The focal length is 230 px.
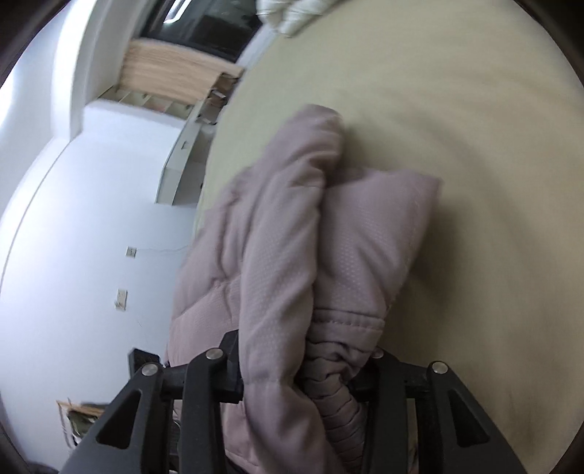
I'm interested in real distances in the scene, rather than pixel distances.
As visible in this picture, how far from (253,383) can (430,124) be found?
0.641 ft

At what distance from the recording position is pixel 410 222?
9.5 cm

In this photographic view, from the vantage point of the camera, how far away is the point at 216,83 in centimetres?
220.4

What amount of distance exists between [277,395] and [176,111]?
334.8 centimetres

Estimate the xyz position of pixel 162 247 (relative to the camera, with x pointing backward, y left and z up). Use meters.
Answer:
(-1.858, 1.224, 0.041)

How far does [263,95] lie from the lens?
572 mm

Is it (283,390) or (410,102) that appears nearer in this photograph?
(283,390)

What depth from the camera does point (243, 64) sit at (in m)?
2.189

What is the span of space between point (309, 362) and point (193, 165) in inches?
115.38

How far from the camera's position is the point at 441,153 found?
4.62 inches

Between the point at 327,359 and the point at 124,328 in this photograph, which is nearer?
the point at 327,359

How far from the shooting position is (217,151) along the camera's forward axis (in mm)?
959

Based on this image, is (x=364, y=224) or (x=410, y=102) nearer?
(x=364, y=224)

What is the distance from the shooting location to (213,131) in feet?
7.327

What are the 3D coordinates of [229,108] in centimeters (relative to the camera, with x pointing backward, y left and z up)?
(-119.2, 40.9, 93.0)

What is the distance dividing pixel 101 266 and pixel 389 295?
2121mm

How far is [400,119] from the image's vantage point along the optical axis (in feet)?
0.487
